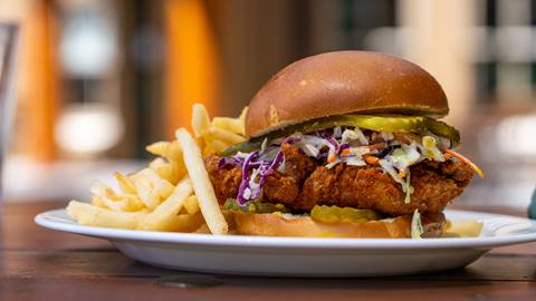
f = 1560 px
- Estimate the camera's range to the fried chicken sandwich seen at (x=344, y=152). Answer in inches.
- About 32.0 in from the camera.
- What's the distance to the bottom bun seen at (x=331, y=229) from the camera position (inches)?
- Looks like 31.8 in.
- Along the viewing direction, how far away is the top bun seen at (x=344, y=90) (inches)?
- 32.2 in from the camera.
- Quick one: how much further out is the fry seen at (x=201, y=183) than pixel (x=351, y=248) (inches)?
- Just about 4.5 in.
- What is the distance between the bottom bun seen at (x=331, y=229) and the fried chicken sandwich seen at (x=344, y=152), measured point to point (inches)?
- Approximately 1.6 in.
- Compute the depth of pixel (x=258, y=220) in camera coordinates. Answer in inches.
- Pixel (x=258, y=220) sits about 32.7 in away.
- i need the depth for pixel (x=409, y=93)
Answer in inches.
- The depth is 32.6 in.
